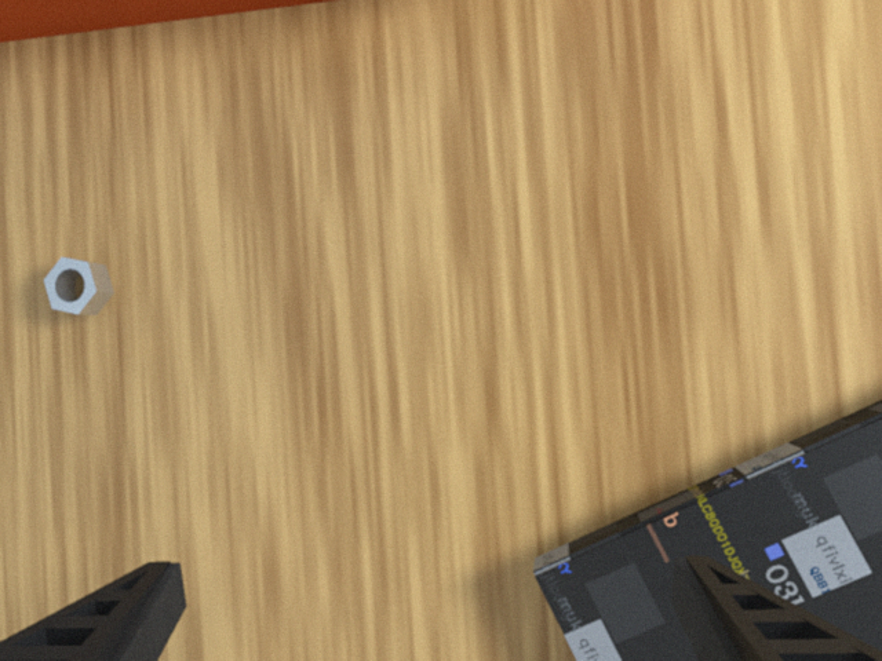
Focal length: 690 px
Input: Tell me the distance from the viewpoint to the nut. [mm] Format: JSON
Output: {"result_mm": 214}
Input: How far does the spot at (511,307) sit to either side of the jaws in mm? Format: JSON Use signs: + is left.
Output: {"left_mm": -22}
Input: For the fingers to point straight at the nut, how much horizontal and vertical travel is needed in mm? Format: JSON Positive means left and down.
Output: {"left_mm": 115, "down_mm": -24}
